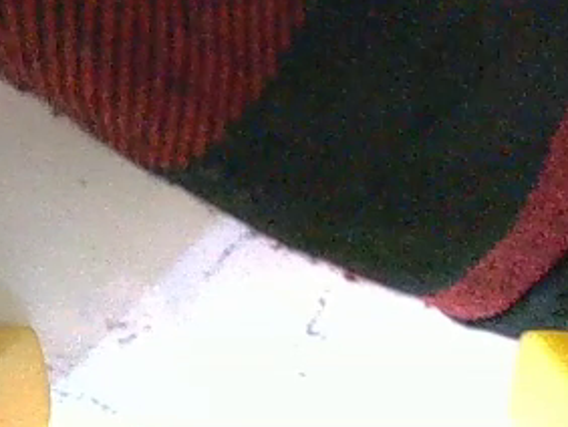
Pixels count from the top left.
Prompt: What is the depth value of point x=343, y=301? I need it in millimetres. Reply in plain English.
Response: I'd say 120 mm.

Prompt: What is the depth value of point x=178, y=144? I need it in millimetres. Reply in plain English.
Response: I'd say 82 mm.

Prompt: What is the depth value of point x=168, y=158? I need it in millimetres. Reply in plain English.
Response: I'd say 84 mm.

